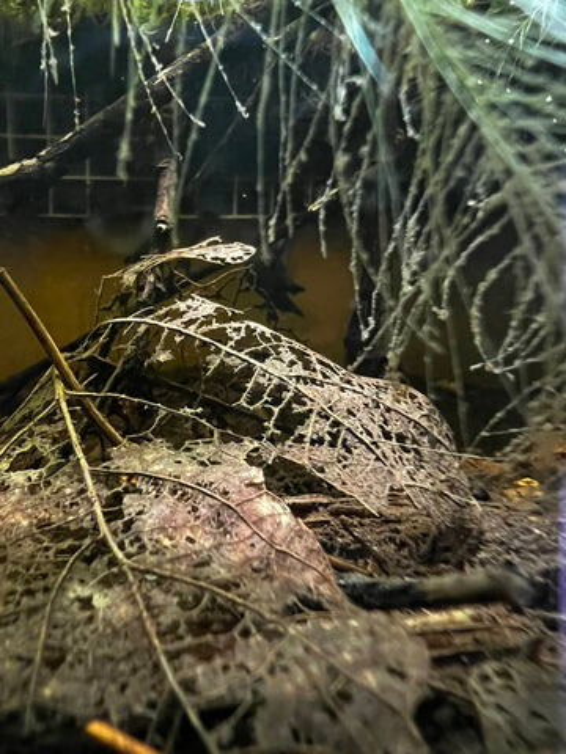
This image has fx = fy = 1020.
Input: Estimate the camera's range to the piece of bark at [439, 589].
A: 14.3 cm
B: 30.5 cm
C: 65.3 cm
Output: B
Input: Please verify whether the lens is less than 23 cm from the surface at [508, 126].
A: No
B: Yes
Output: A
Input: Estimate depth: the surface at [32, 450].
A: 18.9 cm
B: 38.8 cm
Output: B
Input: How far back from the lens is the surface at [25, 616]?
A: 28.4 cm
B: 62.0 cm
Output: A
